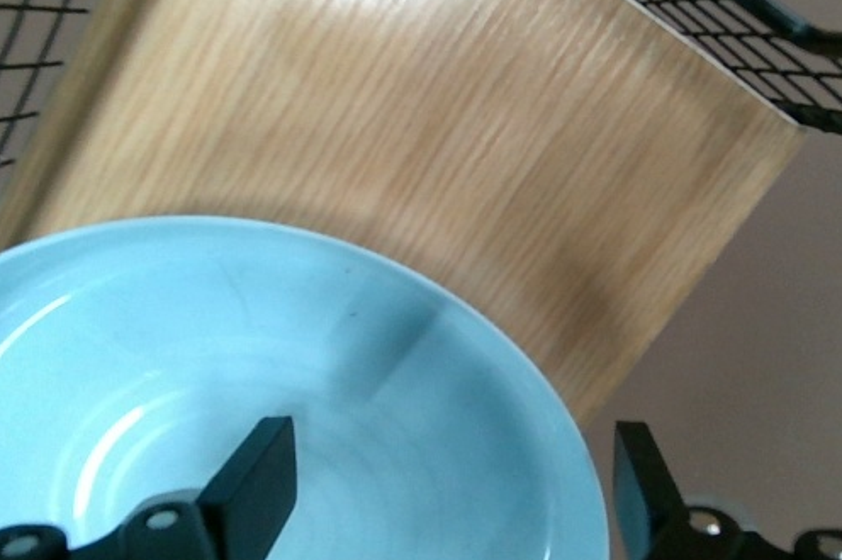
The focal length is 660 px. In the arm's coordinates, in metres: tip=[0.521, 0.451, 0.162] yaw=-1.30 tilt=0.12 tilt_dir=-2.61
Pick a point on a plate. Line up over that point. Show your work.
Plate: at (128, 348)
Going straight down, the gripper lands at: (460, 441)
Error right in the picture: about -0.078 m
Error up in the picture: about 0.030 m
Picture right, in the arm's axes = (cos(yaw), sin(yaw)) = (cos(-1.30), sin(-1.30)) = (0.267, -0.964)
Picture up, in the arm's axes = (-sin(yaw), cos(yaw)) = (0.964, 0.267)
Move = error right * picture right + error up * picture up = -0.078 * (0.267, -0.964) + 0.030 * (0.964, 0.267) = (0.008, 0.083) m
New position = tip + move = (0.521, 0.451) + (0.008, 0.083) = (0.529, 0.534) m
Length of the move = sqrt(0.008^2 + 0.083^2) = 0.083 m
Lined up already (within 0.02 m)? 0.083 >= 0.02, so no
